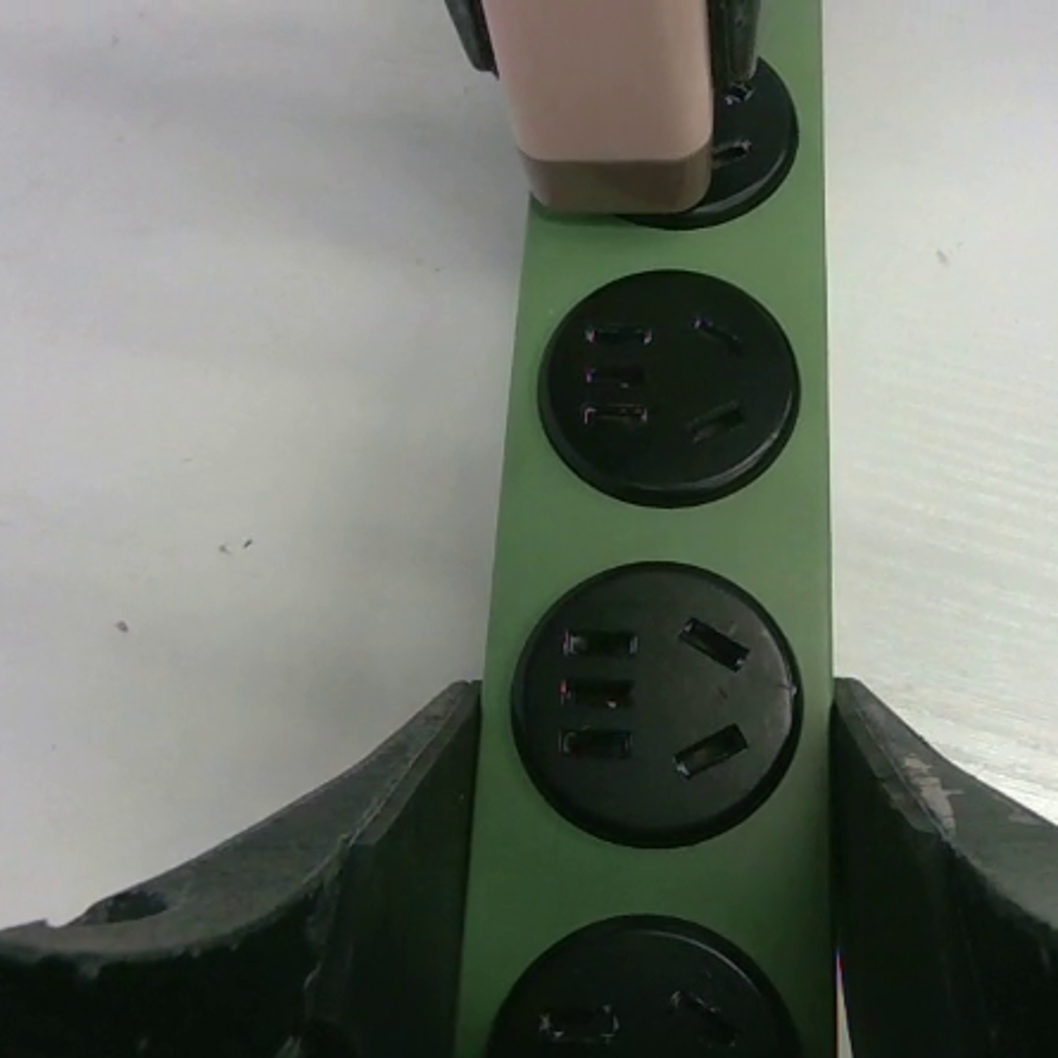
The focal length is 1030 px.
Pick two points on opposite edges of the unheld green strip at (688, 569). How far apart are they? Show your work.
True span ≈ 4.5 cm
Endpoints: (496, 571), (829, 569)
Apparent span = sqrt((829 - 496)^2 + (571 - 569)^2) = 333 px
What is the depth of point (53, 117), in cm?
21.6
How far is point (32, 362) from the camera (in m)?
0.192
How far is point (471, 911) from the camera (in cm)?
12.5
